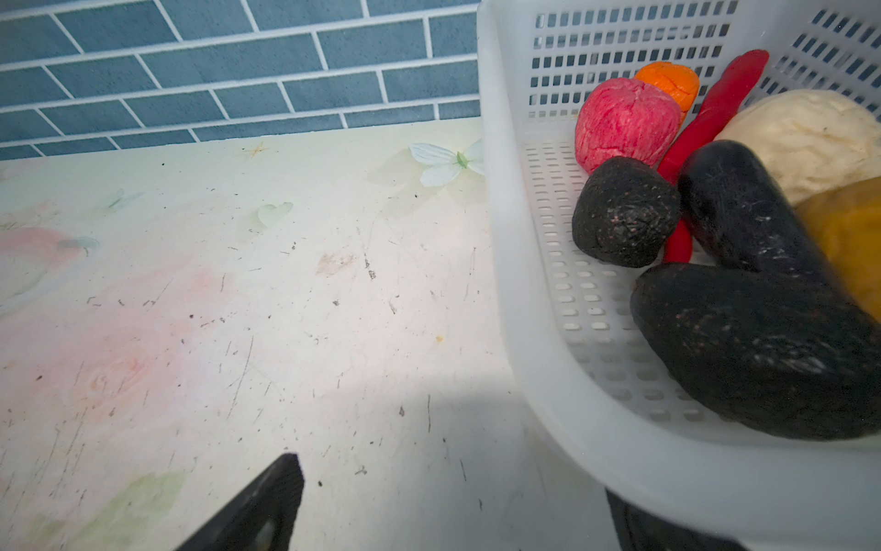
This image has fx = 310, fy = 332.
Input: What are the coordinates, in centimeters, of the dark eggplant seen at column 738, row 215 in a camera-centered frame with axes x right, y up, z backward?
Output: (15.8, 3.8, -16.9)
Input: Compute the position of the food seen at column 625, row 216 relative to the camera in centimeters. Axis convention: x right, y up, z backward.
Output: (10.4, 3.9, -18.2)
